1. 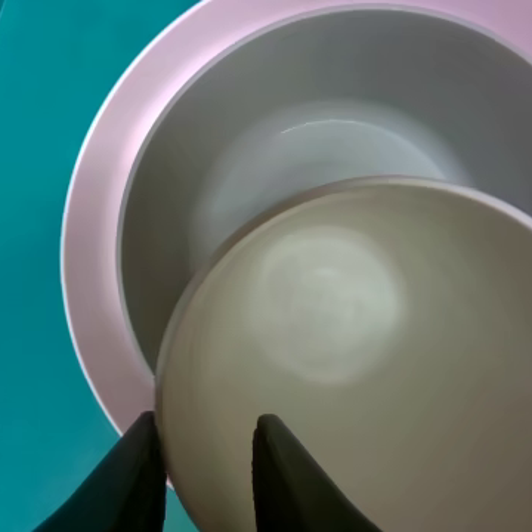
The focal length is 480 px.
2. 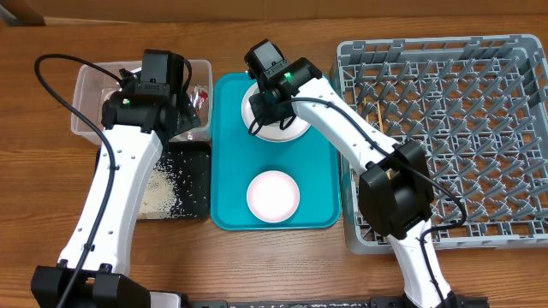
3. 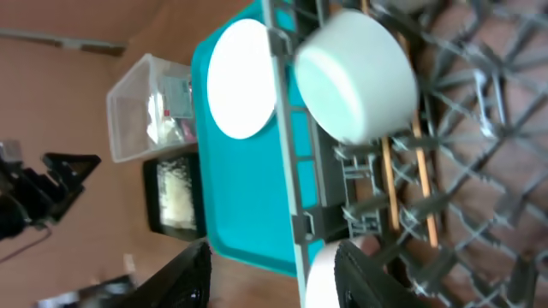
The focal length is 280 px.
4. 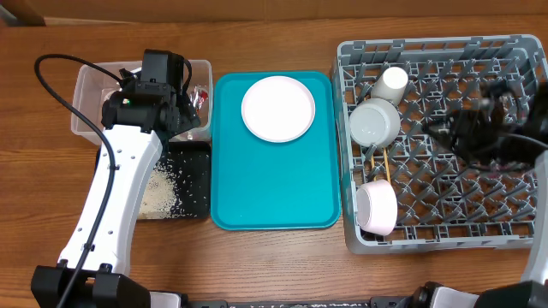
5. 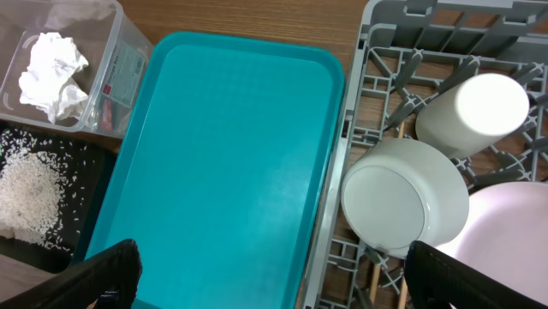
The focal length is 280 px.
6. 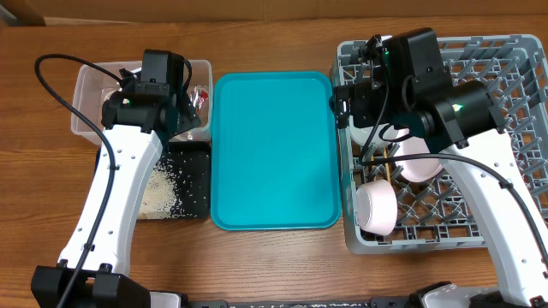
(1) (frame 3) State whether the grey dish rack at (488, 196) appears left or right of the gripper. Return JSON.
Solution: {"answer": "right"}
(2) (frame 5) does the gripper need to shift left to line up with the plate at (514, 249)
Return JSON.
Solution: {"answer": false}
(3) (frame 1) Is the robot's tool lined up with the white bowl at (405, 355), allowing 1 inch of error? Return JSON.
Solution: {"answer": false}
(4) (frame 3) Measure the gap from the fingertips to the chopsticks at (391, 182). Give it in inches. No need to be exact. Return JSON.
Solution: {"answer_in": 8}
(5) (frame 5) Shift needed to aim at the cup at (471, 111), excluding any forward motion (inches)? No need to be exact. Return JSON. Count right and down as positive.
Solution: {"right_in": 7, "down_in": 0}
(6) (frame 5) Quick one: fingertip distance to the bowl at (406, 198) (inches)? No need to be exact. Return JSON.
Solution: {"answer_in": 7}
